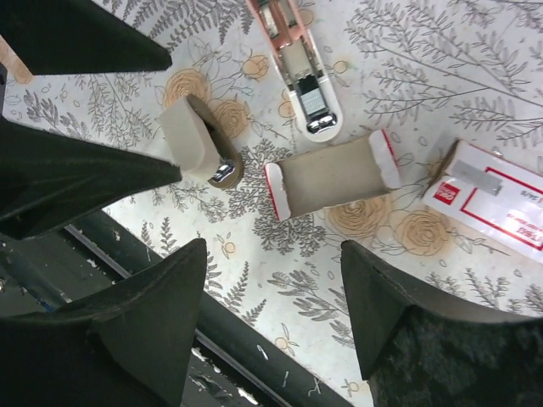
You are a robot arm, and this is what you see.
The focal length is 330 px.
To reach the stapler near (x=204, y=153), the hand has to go left.
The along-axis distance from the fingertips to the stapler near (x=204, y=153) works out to 6 centimetres.
